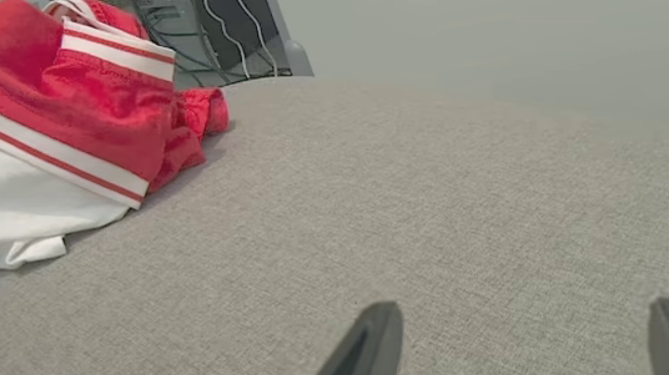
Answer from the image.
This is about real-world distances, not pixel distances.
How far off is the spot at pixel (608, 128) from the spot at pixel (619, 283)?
Roughly 143 mm.

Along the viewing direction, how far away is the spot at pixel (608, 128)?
Roughly 331 mm.

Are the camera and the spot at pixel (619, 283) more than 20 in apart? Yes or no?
No.

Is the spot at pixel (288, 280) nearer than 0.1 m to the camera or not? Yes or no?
No.

